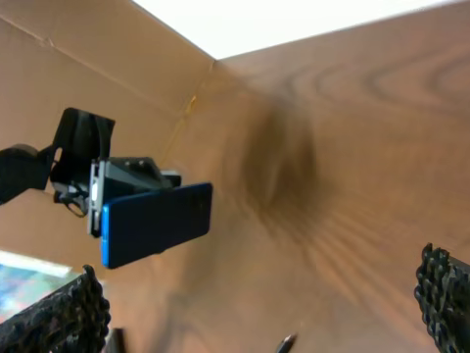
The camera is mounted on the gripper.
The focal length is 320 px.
For alignment with the phone, what lateral step should the arm take?
[A] 0.11 m left
[B] 0.11 m right
[A]
What forward advance puts the fingertips level with the phone?
[A] 0.08 m
[B] 0.16 m
[C] 0.23 m
[D] 0.11 m
[C]
